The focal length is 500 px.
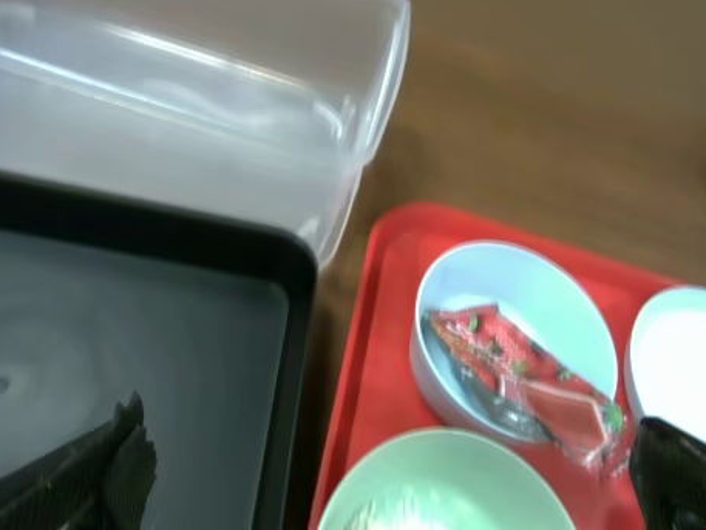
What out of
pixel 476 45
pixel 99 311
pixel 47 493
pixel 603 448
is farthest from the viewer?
pixel 476 45

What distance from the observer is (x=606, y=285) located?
36.9 cm

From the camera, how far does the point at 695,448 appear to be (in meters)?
0.073

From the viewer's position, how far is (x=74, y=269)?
28.6 centimetres

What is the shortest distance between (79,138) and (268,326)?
181 mm

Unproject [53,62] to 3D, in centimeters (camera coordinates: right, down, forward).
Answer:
(-21.3, -14.4, 37.1)

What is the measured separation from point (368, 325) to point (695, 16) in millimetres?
479

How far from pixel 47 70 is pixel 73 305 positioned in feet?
0.557

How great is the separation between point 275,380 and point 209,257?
0.267 feet

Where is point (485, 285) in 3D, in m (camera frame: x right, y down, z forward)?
(0.086, 0.013, 0.320)

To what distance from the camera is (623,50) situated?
0.520 m

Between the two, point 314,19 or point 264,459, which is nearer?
point 264,459

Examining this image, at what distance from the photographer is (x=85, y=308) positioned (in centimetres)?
27.5

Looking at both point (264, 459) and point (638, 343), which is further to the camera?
point (638, 343)

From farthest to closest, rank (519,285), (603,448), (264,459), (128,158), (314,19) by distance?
(314,19)
(128,158)
(519,285)
(264,459)
(603,448)

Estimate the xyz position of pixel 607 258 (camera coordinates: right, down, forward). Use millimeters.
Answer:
(194, -5, 368)

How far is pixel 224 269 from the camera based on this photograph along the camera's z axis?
0.303 m

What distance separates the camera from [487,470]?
0.234 m

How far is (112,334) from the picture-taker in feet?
0.885

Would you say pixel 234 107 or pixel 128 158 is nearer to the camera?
pixel 128 158

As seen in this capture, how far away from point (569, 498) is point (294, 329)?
18.0 centimetres

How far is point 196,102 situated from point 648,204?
1.312 ft

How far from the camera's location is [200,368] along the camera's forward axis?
0.269 m
